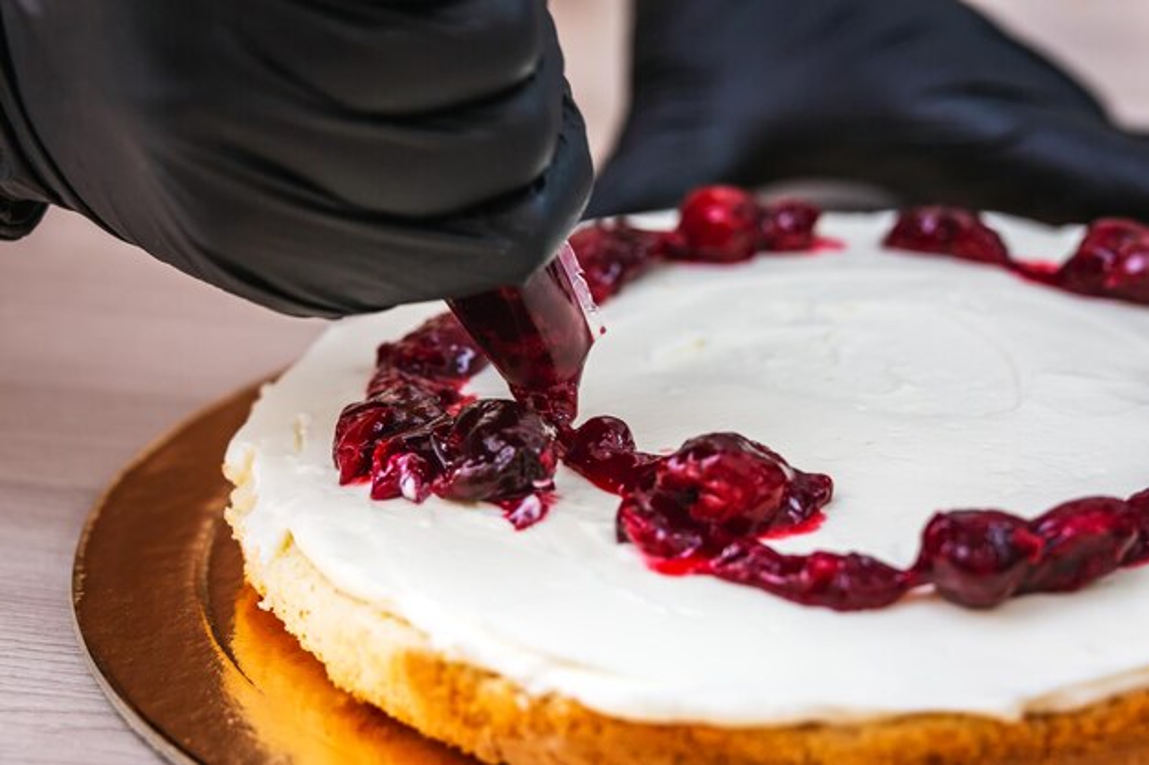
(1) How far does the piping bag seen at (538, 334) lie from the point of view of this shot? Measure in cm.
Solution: 44 cm
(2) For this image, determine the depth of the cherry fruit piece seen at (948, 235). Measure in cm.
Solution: 56 cm
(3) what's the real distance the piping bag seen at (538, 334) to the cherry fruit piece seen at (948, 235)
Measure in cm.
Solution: 15 cm
